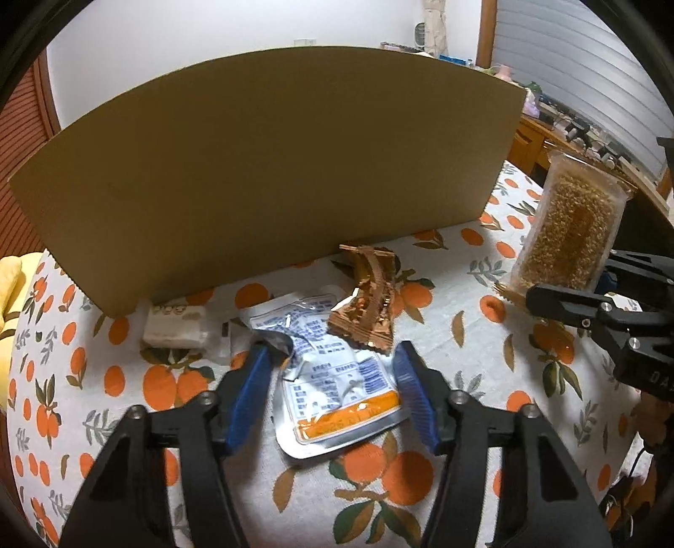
Of the spot at <152, 121> and the spot at <514, 233>, the one sitting further away is the spot at <514, 233>.
The spot at <375, 173> is at a depth of 12.4 centimeters.
From the viewpoint of this photo, the spot at <493, 375> is 11.6 centimeters away.
Measured point to point, the spot at <514, 233> and the spot at <152, 121> are 26.1 centimeters apart.
Looking through the camera, the spot at <388, 331> is about 12.3 centimeters away.
In camera coordinates, the spot at <370, 151> has a depth of 11.1 centimeters.
